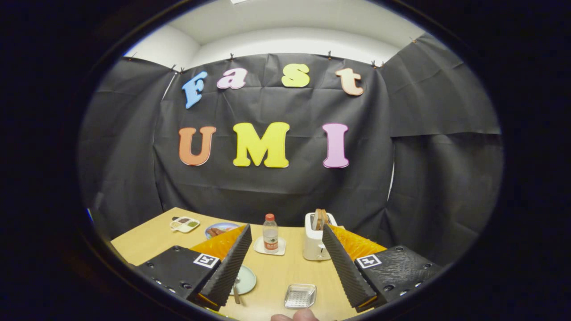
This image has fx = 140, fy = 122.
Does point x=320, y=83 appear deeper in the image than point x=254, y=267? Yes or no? yes
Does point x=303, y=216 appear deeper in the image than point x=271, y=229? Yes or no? yes
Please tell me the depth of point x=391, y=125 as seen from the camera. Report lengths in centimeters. 77.7cm
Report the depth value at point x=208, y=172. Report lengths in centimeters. 83.7cm
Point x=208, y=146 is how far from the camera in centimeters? 83.3cm
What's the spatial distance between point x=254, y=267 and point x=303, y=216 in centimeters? 52.2cm
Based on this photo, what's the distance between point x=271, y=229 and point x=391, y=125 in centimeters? 101.5cm
